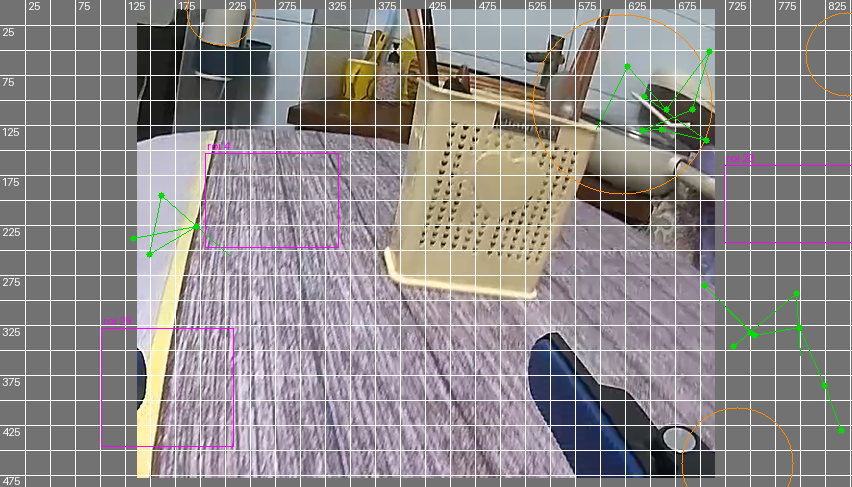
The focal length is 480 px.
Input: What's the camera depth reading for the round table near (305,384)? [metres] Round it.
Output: 0.25
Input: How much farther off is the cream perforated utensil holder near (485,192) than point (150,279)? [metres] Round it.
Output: 0.07
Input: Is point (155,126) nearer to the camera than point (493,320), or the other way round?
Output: point (493,320)
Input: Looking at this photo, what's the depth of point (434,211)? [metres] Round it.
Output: 0.36
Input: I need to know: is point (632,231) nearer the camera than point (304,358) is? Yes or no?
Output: no
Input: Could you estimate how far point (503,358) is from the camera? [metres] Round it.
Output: 0.32
